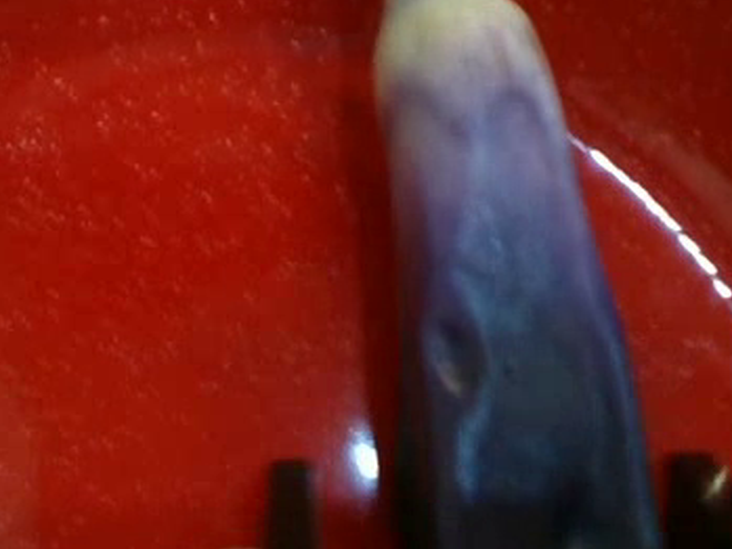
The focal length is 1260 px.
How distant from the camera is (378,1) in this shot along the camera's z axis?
21.5 centimetres

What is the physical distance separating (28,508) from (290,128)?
3.05 inches

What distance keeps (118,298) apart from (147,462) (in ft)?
0.091

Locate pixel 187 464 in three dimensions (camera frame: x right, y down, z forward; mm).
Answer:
(-29, 31, 207)

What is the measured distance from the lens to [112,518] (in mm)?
205

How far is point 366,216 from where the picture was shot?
21.7cm

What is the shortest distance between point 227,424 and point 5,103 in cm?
6.6

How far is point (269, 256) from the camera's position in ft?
0.701

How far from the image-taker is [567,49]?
218 millimetres

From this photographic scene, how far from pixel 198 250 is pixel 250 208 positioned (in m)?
0.011

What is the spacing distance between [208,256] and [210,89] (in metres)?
0.029

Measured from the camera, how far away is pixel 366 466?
0.210 m

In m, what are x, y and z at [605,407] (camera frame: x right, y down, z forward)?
(0.032, 0.018, 0.176)

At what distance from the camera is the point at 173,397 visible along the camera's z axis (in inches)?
8.22

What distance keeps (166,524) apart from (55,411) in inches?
1.03

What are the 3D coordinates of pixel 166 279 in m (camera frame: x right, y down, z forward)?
(-0.033, 0.001, 0.211)

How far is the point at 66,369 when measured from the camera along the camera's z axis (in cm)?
20.8

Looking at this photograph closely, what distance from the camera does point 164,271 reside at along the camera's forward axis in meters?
0.211
